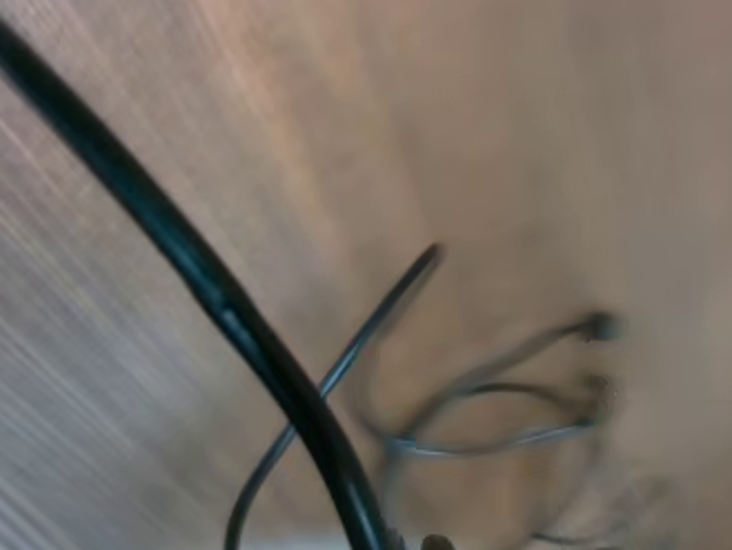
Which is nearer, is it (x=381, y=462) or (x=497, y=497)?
(x=381, y=462)

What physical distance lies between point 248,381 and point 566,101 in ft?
0.560

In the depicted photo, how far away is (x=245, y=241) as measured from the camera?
242 millimetres

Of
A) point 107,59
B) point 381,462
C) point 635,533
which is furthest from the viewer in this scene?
point 635,533

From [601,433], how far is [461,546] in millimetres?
108

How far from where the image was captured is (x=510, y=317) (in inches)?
12.95

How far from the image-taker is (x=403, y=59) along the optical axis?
24.9 cm

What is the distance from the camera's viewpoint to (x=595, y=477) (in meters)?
0.424

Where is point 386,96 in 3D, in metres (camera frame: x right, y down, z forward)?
(0.007, -0.061, 0.251)

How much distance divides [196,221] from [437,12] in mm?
108

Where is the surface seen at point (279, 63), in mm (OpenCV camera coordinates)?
(-26, -64, 226)

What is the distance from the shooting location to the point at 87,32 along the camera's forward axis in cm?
19.6

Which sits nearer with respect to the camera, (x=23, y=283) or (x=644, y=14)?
(x=23, y=283)

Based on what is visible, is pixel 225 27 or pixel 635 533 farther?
pixel 635 533

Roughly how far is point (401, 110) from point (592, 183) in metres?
0.116

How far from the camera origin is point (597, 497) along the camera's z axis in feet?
1.428

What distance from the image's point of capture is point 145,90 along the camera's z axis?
8.21 inches

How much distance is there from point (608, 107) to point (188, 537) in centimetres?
24.8

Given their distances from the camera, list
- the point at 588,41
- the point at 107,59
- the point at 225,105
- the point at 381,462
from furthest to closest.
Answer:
the point at 381,462 → the point at 588,41 → the point at 225,105 → the point at 107,59

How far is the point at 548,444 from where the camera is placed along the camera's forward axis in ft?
1.258

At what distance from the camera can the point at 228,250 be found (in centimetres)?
23.9

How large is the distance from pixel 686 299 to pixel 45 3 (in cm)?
35.4

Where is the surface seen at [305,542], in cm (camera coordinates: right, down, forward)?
(-2.6, 11.5, 30.8)
